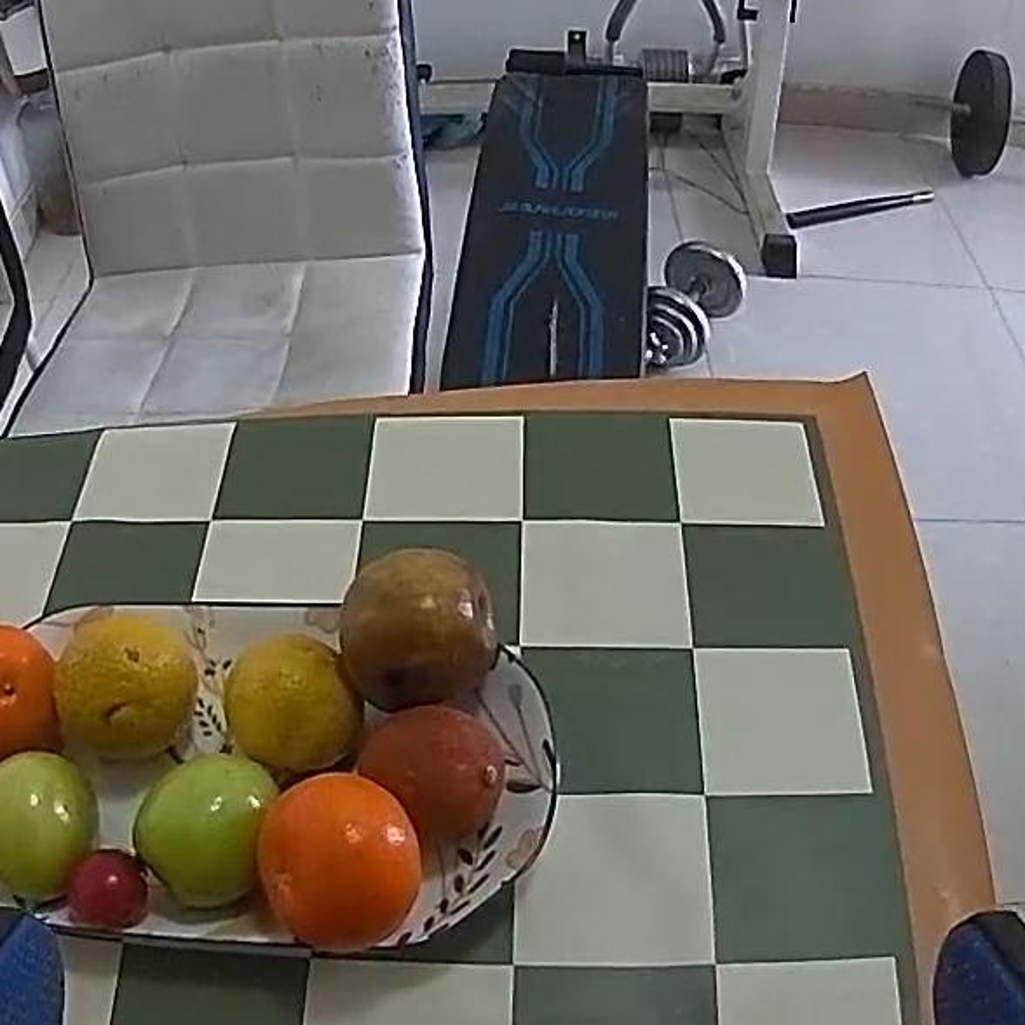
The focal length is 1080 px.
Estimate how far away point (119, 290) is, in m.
1.163
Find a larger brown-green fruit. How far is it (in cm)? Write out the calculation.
Pixel: (419, 635)
Endpoints: (339, 641), (493, 611)
Size in the image = sqrt((493 - 339)^2 + (641 - 611)^2) = 157 px
True size: about 6.1 cm
Distance = focal length * true size / size in the image = 1080 * 6.1 / 157 = 42.0 cm
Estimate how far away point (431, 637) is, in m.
0.411
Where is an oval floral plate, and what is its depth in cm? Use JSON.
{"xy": [468, 872], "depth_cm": 41.6}
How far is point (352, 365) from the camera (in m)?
1.062
